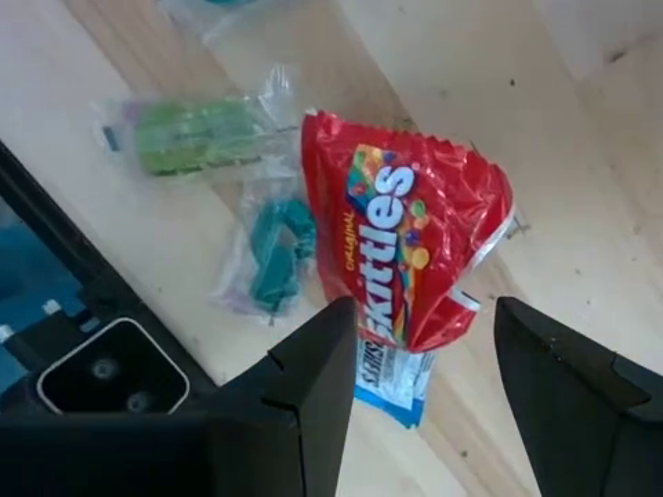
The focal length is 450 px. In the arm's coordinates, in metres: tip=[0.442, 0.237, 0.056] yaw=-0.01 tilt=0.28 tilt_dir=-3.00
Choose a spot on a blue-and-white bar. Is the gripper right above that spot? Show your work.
Blue-and-white bar: pixel (391, 384)
Spot straight below the gripper: (449, 293)
Error right in the picture: about -0.021 m
Error up in the picture: about -0.048 m
Picture right, in the arm's axes = (cos(yaw), sin(yaw)) = (cos(-0.01), sin(-0.01)) = (1.000, -0.010)
Picture up, in the arm's axes = (-sin(yaw), cos(yaw)) = (0.010, 1.000)
Move = error right * picture right + error up * picture up = -0.021 * (1.000, -0.010) + (-0.048) * (0.010, 1.000) = (-0.021, -0.048) m
Goal = tip + move = (0.442, 0.237) + (-0.021, -0.048) = (0.421, 0.189) m
Length of the move = sqrt((-0.021)^2 + (-0.048)^2) = 0.052 m
Lined up (within 0.02 m)? 0.052 >= 0.02, so no
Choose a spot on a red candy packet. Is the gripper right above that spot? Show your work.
Red candy packet: pixel (405, 249)
Spot straight below the gripper: (449, 293)
Error right in the picture: about -0.012 m
Error up in the picture: about 0.011 m
Picture right, in the arm's axes = (cos(yaw), sin(yaw)) = (cos(-0.01), sin(-0.01)) = (1.000, -0.010)
Picture up, in the arm's axes = (-sin(yaw), cos(yaw)) = (0.010, 1.000)
Move = error right * picture right + error up * picture up = -0.012 * (1.000, -0.010) + 0.011 * (0.010, 1.000) = (-0.012, 0.011) m
Goal = tip + move = (0.442, 0.237) + (-0.012, 0.011) = (0.430, 0.248) m
Length of the move = sqrt((-0.012)^2 + 0.011^2) = 0.016 m
Lined up (within 0.02 m)? 0.016 < 0.02, so yes
